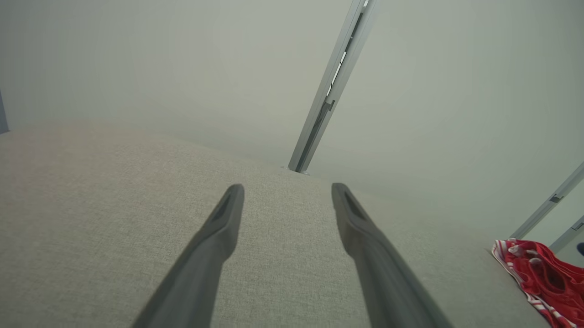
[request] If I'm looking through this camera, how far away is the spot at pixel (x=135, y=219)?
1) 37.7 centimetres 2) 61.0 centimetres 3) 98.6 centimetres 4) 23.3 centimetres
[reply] 4
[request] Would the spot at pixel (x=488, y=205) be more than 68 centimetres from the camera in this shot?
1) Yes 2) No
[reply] 1
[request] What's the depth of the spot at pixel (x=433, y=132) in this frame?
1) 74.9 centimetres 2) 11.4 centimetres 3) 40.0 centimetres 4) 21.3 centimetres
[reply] 1
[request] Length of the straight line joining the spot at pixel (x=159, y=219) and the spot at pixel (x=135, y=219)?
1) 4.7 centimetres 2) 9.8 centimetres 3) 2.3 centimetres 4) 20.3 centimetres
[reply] 3
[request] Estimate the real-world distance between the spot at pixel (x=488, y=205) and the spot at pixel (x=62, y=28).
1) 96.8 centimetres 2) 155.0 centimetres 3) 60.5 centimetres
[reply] 2
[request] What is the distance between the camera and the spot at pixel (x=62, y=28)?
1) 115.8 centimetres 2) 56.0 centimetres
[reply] 2
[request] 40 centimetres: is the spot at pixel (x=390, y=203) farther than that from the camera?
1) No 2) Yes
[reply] 2
